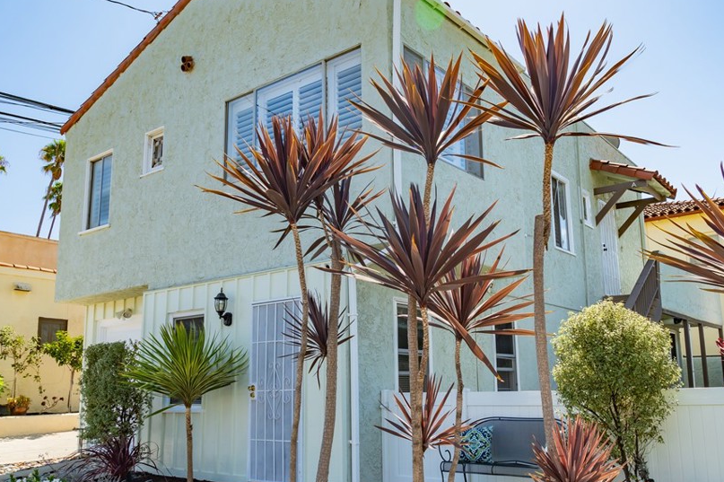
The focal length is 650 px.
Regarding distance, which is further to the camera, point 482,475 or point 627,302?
point 627,302

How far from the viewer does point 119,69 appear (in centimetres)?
1347

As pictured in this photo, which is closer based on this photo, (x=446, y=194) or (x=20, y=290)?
(x=446, y=194)

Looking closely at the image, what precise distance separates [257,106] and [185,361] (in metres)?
4.23

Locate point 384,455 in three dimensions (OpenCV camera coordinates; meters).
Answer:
(0.30, 2.81, 8.37)

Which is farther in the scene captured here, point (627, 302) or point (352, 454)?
point (627, 302)

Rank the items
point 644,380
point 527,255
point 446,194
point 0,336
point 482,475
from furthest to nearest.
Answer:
point 0,336 → point 527,255 → point 446,194 → point 482,475 → point 644,380

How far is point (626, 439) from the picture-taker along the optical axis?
20.2 ft

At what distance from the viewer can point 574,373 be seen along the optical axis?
6449mm

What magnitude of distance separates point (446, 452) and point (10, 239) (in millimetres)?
22254

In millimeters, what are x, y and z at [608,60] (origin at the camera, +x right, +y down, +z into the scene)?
(1421, -1037, 3757)

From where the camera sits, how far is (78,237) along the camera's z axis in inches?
542

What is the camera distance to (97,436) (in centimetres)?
962

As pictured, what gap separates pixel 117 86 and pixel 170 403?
6.80 meters

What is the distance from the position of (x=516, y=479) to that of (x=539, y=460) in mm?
4354

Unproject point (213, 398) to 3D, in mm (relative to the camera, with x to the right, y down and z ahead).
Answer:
(-2353, 2483, 10120)

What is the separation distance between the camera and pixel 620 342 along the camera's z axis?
630 centimetres

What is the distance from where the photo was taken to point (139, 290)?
12235 mm

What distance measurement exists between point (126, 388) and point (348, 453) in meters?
3.88

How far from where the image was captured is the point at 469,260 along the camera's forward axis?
441cm

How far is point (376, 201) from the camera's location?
27.5ft

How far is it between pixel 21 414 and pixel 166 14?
1328cm

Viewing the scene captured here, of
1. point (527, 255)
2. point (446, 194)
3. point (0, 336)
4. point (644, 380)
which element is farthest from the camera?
point (0, 336)
